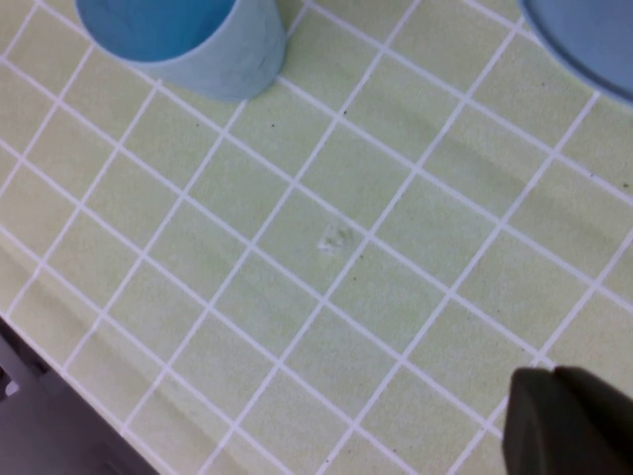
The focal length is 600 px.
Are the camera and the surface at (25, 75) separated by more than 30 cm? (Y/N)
Y
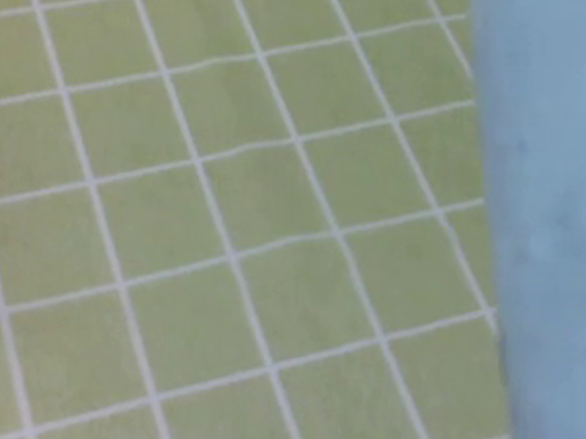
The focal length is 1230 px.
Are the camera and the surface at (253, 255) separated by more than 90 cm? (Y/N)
N
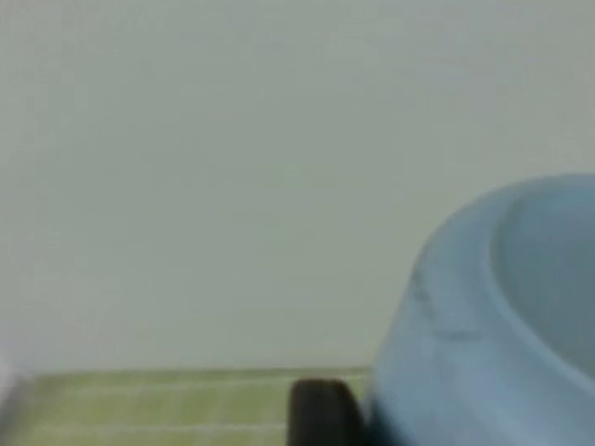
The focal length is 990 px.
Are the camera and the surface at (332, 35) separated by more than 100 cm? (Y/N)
N
